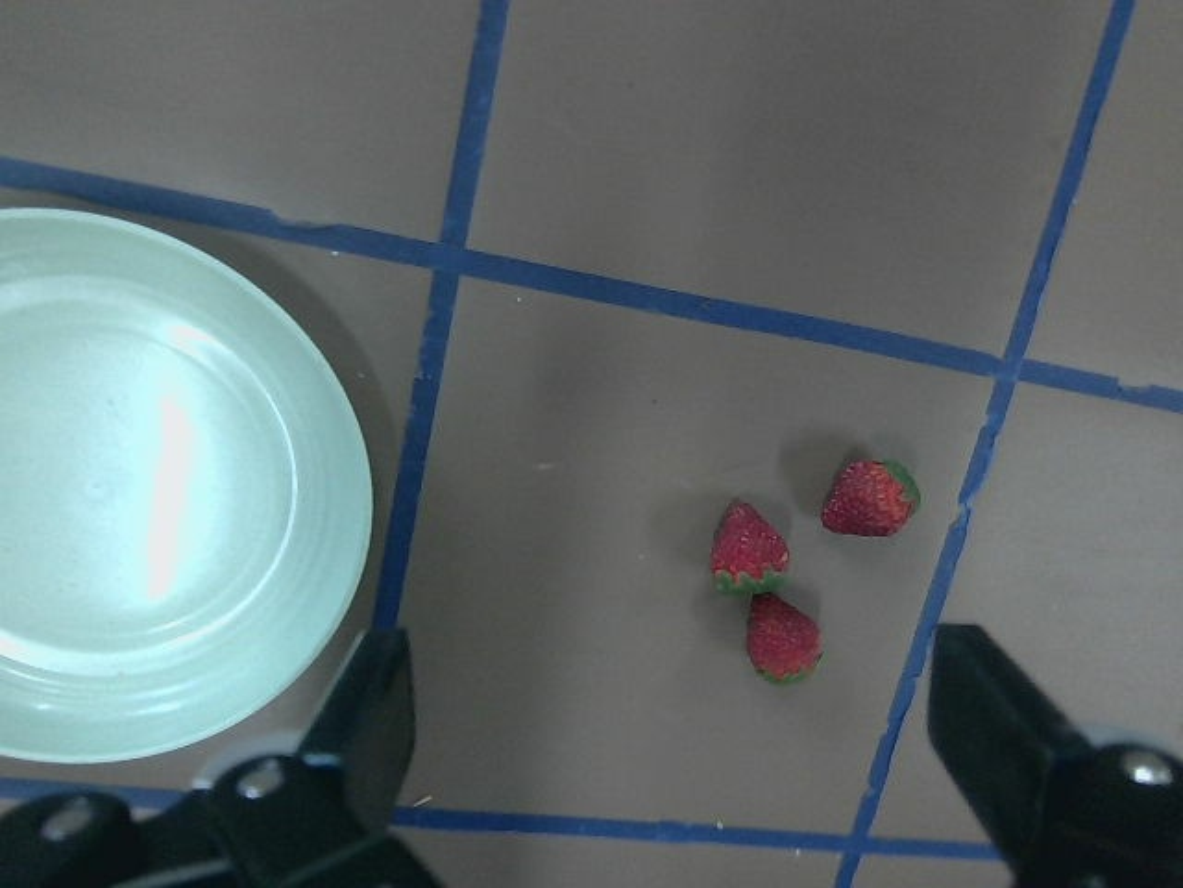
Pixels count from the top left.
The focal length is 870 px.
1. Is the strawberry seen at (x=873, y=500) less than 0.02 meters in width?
no
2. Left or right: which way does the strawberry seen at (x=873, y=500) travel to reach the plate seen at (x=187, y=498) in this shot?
left
